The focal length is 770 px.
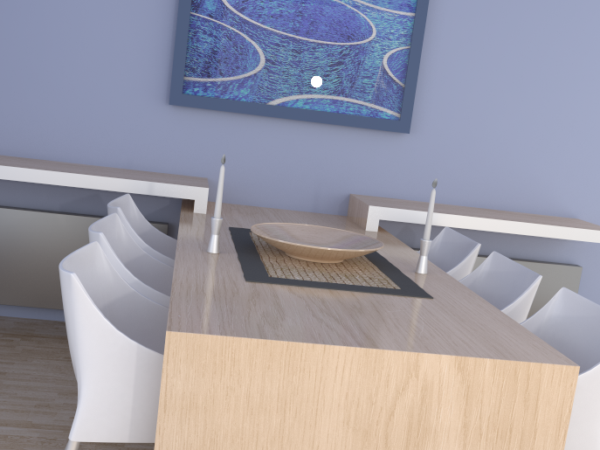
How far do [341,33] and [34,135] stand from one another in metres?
1.64

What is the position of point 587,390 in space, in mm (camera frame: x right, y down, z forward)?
(768, 442, 2091)

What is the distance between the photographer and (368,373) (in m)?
1.83

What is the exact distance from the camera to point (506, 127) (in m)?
4.21

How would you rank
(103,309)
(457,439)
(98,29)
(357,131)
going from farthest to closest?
(357,131) → (98,29) → (103,309) → (457,439)

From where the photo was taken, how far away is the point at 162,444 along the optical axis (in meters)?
1.79

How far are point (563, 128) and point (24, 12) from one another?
2875mm

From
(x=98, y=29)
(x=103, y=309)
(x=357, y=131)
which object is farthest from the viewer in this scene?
(x=357, y=131)

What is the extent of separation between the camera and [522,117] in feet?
13.8

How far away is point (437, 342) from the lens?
1.95 m

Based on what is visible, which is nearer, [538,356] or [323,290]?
[538,356]

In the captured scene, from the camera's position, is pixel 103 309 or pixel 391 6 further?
pixel 391 6

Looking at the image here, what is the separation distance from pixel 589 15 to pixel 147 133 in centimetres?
242

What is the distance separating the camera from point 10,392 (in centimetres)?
306

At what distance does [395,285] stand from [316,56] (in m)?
1.76

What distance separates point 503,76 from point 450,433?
2.71 m

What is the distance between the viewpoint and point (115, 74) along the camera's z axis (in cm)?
389

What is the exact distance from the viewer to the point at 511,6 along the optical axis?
410 cm

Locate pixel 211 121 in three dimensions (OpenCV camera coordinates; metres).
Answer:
(-0.46, -0.53, 3.99)

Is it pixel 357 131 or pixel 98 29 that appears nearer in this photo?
pixel 98 29

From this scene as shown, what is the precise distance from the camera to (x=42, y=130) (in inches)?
153

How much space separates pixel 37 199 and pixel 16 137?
0.33m

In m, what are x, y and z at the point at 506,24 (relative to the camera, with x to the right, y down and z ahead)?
(1.09, -1.05, 4.12)
